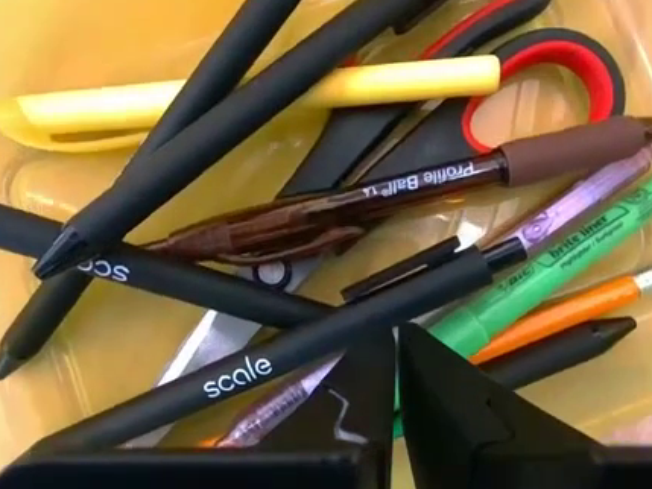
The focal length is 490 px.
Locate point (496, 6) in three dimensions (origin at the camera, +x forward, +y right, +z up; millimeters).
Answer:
(136, 48, 66)

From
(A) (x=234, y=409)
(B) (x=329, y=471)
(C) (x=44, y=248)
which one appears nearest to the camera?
(B) (x=329, y=471)

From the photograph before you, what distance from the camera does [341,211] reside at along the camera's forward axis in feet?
0.424

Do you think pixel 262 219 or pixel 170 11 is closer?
pixel 262 219

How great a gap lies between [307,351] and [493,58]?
0.299 feet

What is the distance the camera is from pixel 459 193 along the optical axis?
0.432ft

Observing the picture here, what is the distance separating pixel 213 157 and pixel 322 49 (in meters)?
0.037

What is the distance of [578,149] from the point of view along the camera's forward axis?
12.7 cm

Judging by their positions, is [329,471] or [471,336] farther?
[471,336]

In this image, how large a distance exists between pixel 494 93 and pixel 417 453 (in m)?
0.107

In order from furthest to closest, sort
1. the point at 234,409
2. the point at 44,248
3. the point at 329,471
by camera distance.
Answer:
the point at 234,409 > the point at 44,248 > the point at 329,471

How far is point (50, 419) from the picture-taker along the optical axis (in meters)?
0.145

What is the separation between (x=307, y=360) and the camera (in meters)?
0.125

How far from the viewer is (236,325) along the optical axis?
138 millimetres

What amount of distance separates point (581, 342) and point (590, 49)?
82mm

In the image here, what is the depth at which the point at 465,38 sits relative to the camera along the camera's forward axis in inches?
5.34

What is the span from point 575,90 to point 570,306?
0.064m

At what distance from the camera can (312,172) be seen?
0.135 meters

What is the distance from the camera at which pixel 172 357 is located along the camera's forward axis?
0.144 meters

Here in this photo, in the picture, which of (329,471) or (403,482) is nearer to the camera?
(329,471)

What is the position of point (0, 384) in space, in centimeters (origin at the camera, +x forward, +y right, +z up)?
(14.7, -9.6, -4.1)

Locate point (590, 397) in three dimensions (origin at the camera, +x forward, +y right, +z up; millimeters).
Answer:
(135, 76, -44)

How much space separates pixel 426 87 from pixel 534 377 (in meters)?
0.084
